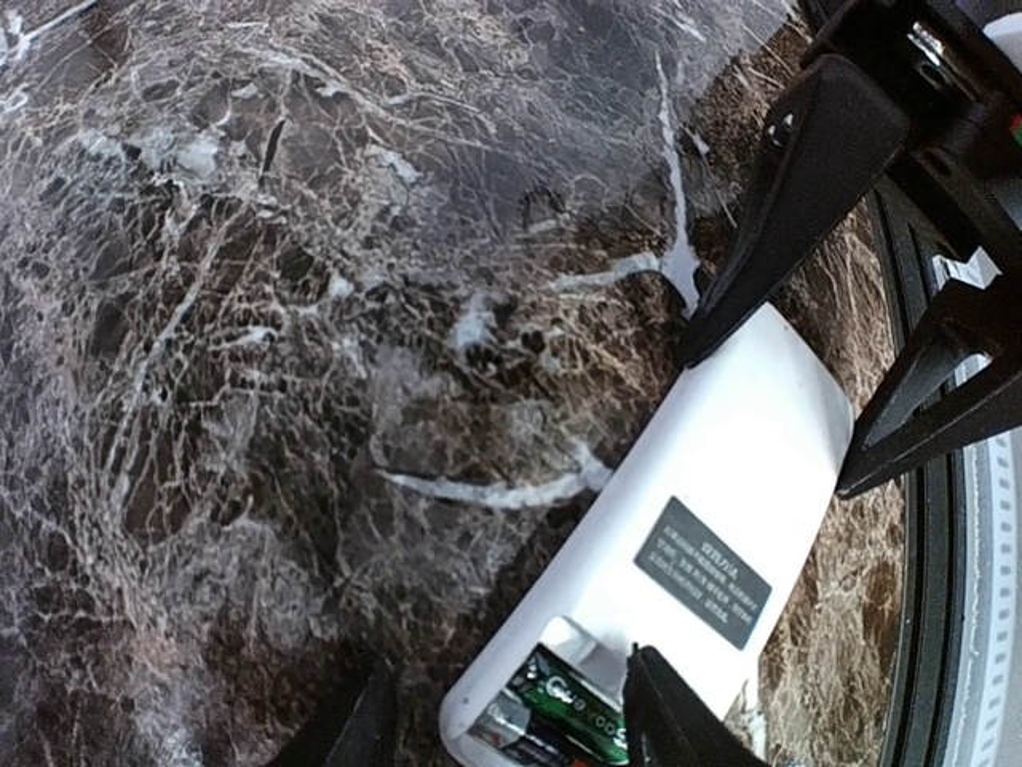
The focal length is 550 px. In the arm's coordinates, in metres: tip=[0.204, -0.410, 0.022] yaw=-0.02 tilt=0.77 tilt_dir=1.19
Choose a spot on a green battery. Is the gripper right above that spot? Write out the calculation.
Green battery: pixel (548, 686)
Going straight down, the gripper lands at: (510, 676)
Error right in the picture ≈ 0.006 m
Error up in the picture ≈ -0.002 m
Picture right, in the arm's axes = (cos(yaw), sin(yaw)) = (cos(-0.02), sin(-0.02)) = (1.000, -0.020)
Picture up, in the arm's axes = (-sin(yaw), cos(yaw)) = (0.020, 1.000)
Move = error right · picture right + error up · picture up = 0.006 · (1.000, -0.020) + (-0.002) · (0.020, 1.000) = (0.006, -0.002) m
Goal = tip + move = (0.204, -0.410) + (0.006, -0.002) = (0.210, -0.412) m
Length of the move = √(0.006² + (-0.002)²) = 0.006 m
Lined up (within 0.02 m)? 0.006 < 0.02, so yes
